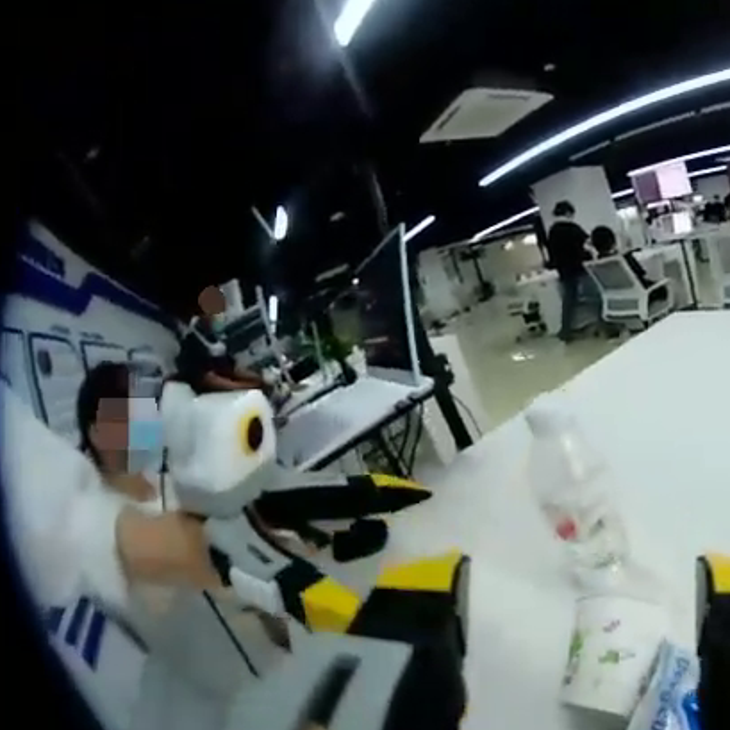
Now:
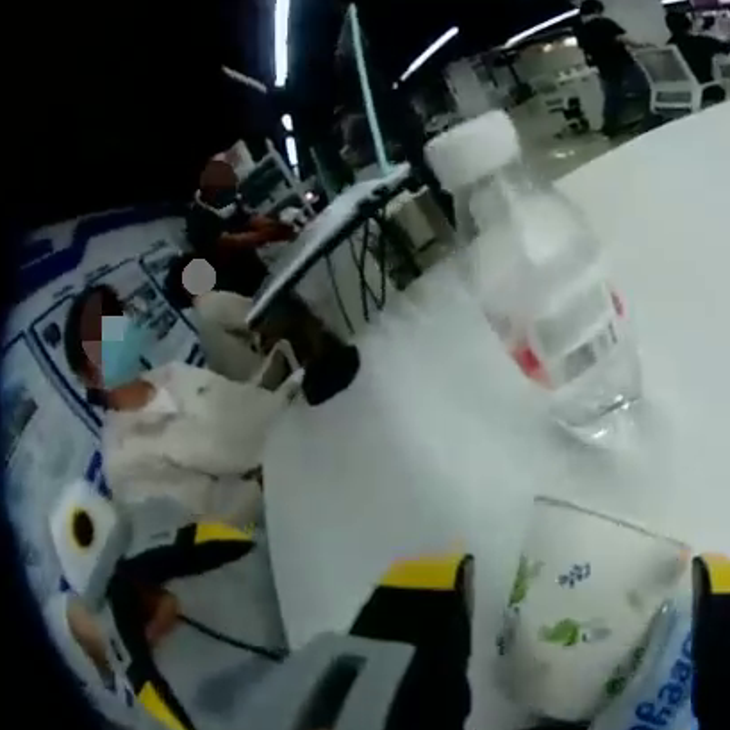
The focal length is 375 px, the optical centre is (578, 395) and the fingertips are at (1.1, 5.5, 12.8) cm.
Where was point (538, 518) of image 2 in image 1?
[582, 608]
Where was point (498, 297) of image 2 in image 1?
[552, 496]
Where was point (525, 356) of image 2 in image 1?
[567, 525]
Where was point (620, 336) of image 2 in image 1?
[613, 515]
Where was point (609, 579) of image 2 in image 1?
[631, 626]
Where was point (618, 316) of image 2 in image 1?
[611, 503]
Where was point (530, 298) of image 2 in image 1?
[574, 496]
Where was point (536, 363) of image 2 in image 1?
[573, 528]
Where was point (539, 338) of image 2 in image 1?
[578, 515]
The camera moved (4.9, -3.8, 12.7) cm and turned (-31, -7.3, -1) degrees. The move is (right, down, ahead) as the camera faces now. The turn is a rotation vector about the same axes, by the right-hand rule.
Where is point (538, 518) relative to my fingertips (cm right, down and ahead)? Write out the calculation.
In image 1: (582, 608)
Lens distortion: too large to triangulate
Estimated depth ≈ 14.0 cm
Right of the camera ≈ -1.6 cm
Down from the camera ≈ 4.8 cm
Offset = (right, down, depth) − fingertips = (-1.6, 4.8, 14.0) − (1.1, 5.5, 12.8) = (-2.7, -0.7, 1.2) cm
Is that point where the fingertips would close? maybe
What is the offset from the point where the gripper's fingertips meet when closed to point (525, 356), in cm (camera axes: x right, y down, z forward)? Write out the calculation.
In image 1: (567, 525)
Lens distortion: small
With the camera's turn undone = (567, 525) rotated by (31, 7.3, 1) degrees = (615, 316)
Shift in x = 615 − 525 = 90 px
Pixels from centre = 615 − 578 = 37 px
Depth = (focal length × move right − pixels from centre × move ahead) / shift = (375 × 4.9 − 37 × 12.7) / 90 = (1837.5 − 469.9) / 90 = 1367.6 / 90 = 15.2 cm
Right of the camera = (x − centre x) × depth / focal length = (525 − 578) × 15.2 / 375 = -2.1 cm
Down from the camera = (y − centre y) × depth / focal length = (356 − 395) × 15.2 / 375 = -1.6 cm
Offset = (right, down, depth) − fingertips = (-2.1, -1.6, 15.2) − (1.1, 5.5, 12.8) = (-3.2, -7.1, 2.4) cm
Is that point where the fingertips would close? no
